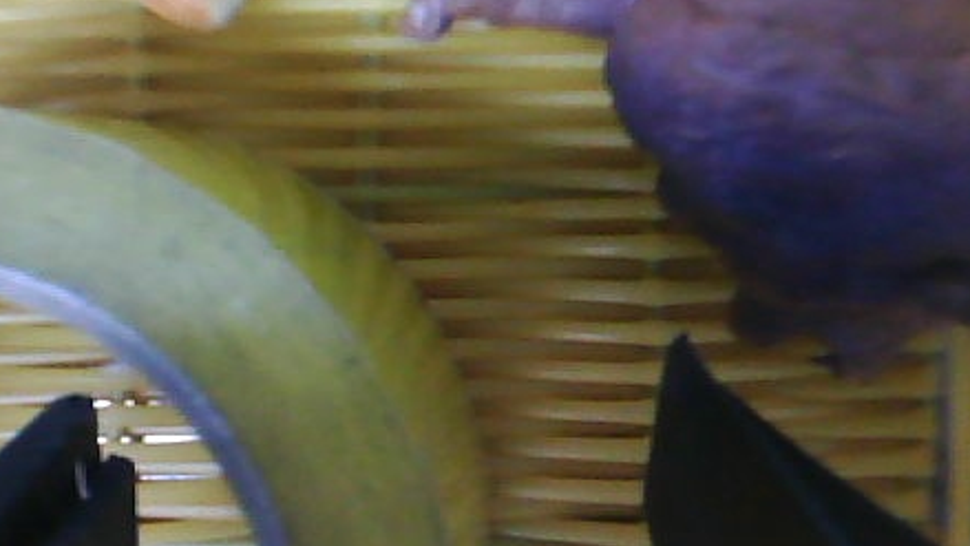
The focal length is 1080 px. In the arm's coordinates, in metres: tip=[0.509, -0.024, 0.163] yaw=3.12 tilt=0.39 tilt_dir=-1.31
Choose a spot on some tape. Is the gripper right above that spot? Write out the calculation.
Tape: pixel (215, 273)
Where the gripper would land: (390, 469)
Gap right in the picture ≈ -0.013 m
Gap up in the picture ≈ 0.023 m
Picture right, in the arm's axes = (cos(yaw), sin(yaw)) = (cos(3.12), sin(3.12)) = (-1.000, 0.022)
Picture up, in the arm's axes = (-sin(yaw), cos(yaw)) = (-0.022, -1.000)
Move = gap right * picture right + gap up * picture up = -0.013 * (-1.000, 0.022) + 0.023 * (-0.022, -1.000) = (0.012, -0.023) m
New position = tip + move = (0.509, -0.024) + (0.012, -0.023) = (0.521, -0.047) m
Length of the move = sqrt(0.012^2 + (-0.023)^2) = 0.026 m
Lined up (within 0.02 m)? 0.026 >= 0.02, so no
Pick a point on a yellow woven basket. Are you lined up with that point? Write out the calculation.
Yellow woven basket: pixel (480, 147)
Where the gripper would land: (390, 469)
Gap right in the picture ≈ 0.009 m
Gap up in the picture ≈ 0.035 m
Picture right, in the arm's axes = (cos(yaw), sin(yaw)) = (cos(3.12), sin(3.12)) = (-1.000, 0.022)
Picture up, in the arm's axes = (-sin(yaw), cos(yaw)) = (-0.022, -1.000)
Move = gap right * picture right + gap up * picture up = 0.009 * (-1.000, 0.022) + 0.035 * (-0.022, -1.000) = (-0.010, -0.035) m
New position = tip + move = (0.509, -0.024) + (-0.010, -0.035) = (0.499, -0.059) m
Length of the move = sqrt((-0.010)^2 + (-0.035)^2) = 0.036 m
Lined up (within 0.02 m)? 0.036 >= 0.02, so no
